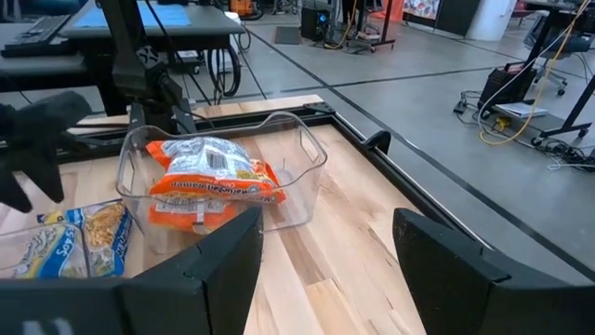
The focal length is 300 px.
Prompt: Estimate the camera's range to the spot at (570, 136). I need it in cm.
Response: 289.1 cm

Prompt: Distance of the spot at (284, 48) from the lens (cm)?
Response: 495.0 cm

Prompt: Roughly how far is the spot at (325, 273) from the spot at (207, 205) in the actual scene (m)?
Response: 0.171 m

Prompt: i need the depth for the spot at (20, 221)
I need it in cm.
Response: 42.9 cm

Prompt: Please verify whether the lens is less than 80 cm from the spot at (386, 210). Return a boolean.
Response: true

